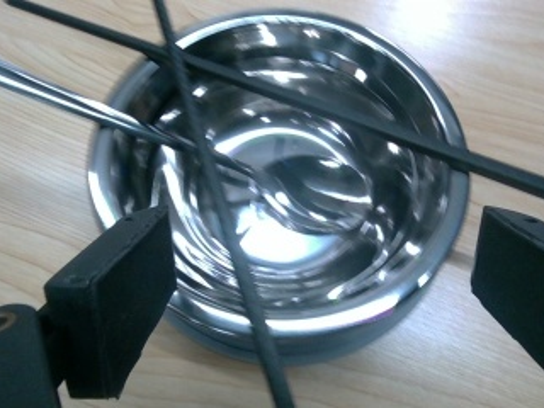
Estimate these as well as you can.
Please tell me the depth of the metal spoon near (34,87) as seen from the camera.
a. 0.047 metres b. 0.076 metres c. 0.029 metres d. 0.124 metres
d
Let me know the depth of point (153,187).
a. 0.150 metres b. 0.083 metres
a
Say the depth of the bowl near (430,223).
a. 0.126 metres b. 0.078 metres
a
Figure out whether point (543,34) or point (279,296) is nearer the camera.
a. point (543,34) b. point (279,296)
b
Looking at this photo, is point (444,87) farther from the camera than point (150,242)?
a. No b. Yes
b
